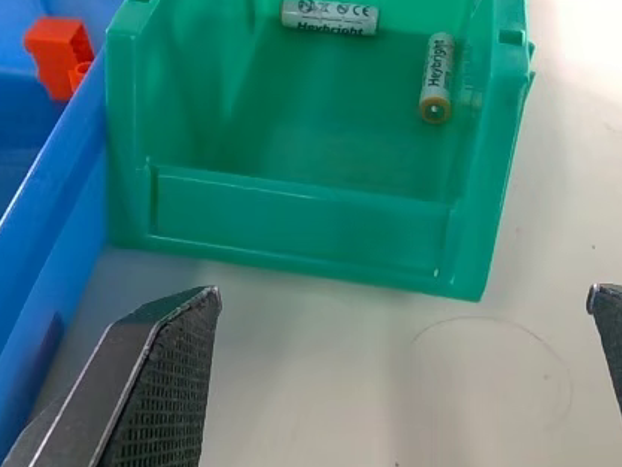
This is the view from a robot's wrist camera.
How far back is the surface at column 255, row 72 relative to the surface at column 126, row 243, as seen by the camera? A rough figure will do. 7 cm
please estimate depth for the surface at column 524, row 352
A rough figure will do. 19 cm
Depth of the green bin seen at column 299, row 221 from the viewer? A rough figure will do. 20 cm
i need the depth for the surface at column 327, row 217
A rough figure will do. 20 cm
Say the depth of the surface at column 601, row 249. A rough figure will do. 21 cm
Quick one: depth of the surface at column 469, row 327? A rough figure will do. 19 cm
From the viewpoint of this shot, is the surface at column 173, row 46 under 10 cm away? nope
